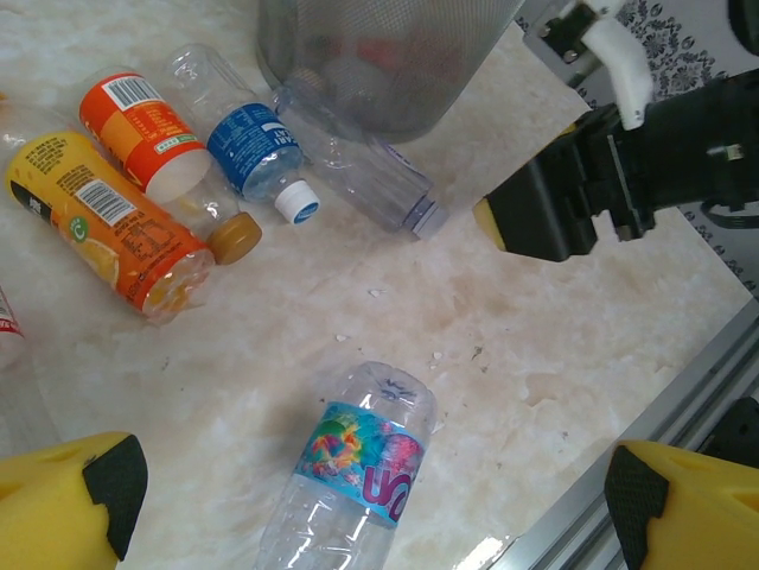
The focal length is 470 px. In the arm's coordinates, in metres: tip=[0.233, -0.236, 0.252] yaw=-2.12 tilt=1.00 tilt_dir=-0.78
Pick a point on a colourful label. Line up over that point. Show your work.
Colourful label: pixel (355, 463)
Where the gripper would land: (244, 517)
Error right in the image ≈ 0.049 m
Error up in the image ≈ 0.025 m
Image right, in the arm's axes = (cos(yaw), sin(yaw)) = (cos(-2.12), sin(-2.12)) = (-0.522, -0.853)
Image up, in the arm's axes = (-sin(yaw), cos(yaw)) = (0.853, -0.522)
Move = error right × image right + error up × image up = 0.049 × (-0.522, -0.853) + 0.025 × (0.853, -0.522) = (-0.004, -0.055) m
Goal = tip + move = (0.233, -0.236) + (-0.004, -0.055) = (0.229, -0.291) m
Distance to move = √((-0.004)² + (-0.055)²) = 0.055 m
Already lined up (within 0.02 m)? 0.055 ≥ 0.02, so no
